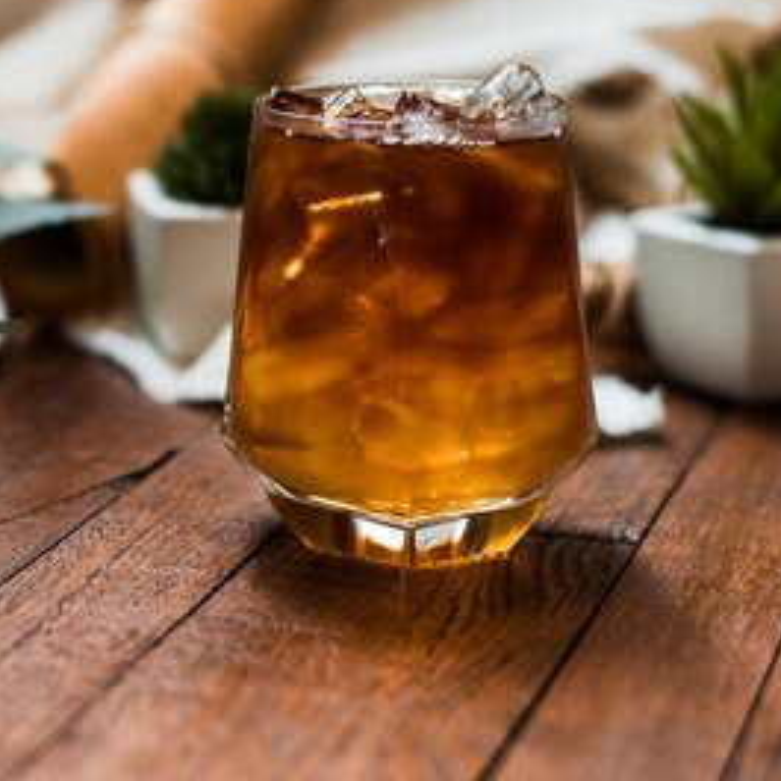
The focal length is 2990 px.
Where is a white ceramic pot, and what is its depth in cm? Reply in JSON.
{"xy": [761, 305], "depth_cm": 73.4}
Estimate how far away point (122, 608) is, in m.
0.623
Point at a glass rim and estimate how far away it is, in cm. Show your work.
Location: (414, 83)
Opposite edges: (257, 104), (564, 119)
Apparent size = sqrt((564 - 257)**2 + (119 - 104)**2) = 307 px
True size ~ 6.5 cm
Distance from the camera = focal length * true size / apparent size = 2990 * 6.5 / 307 = 63.3 cm
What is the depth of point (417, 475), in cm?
62.0
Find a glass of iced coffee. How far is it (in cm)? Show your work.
Location: (408, 313)
Opposite edges: (408, 561), (414, 83)
Apparent size = sqrt((414 - 408)**2 + (561 - 83)**2) = 478 px
True size ~ 10.0 cm
Distance from the camera = focal length * true size / apparent size = 2990 * 10.0 / 478 = 62.6 cm
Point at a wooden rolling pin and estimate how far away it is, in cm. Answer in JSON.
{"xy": [166, 75], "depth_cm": 84.3}
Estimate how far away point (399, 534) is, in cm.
63.1
